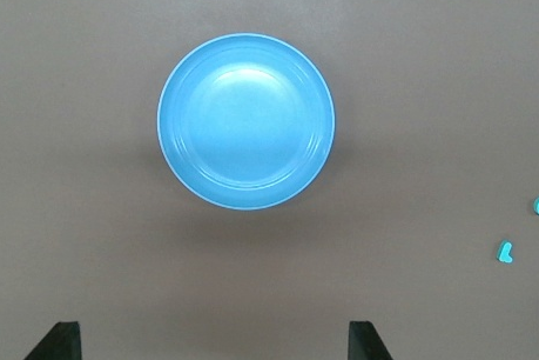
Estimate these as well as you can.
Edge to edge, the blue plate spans 197 millimetres.
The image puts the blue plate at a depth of 522 millimetres.
